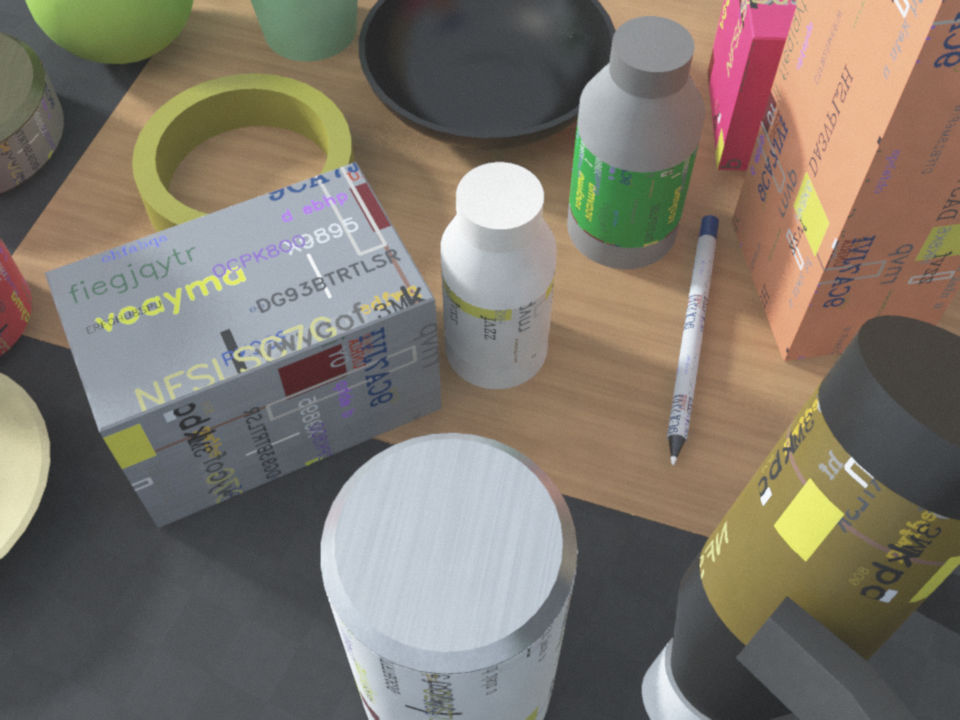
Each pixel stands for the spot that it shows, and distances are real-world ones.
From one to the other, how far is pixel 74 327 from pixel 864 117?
10.56 inches

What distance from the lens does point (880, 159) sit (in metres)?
0.349

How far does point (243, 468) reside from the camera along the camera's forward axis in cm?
40.4

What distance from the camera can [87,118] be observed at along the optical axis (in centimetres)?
52.5

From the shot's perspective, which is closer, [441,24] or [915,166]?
[915,166]

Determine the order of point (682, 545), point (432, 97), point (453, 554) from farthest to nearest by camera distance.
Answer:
point (432, 97) > point (682, 545) > point (453, 554)

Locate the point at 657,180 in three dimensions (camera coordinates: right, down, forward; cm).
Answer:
(7.0, -7.0, 42.9)

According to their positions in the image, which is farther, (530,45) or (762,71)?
(530,45)

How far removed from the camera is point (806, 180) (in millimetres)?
402

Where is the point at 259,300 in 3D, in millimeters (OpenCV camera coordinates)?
(-75, -20, 373)

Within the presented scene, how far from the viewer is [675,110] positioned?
0.410m

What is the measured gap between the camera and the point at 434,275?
0.474 metres

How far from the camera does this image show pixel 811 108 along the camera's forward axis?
1.275 ft

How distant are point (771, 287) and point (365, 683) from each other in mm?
242

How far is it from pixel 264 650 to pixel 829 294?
0.245 m

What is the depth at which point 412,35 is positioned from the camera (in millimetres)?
537

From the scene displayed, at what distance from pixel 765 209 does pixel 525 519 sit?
0.221m
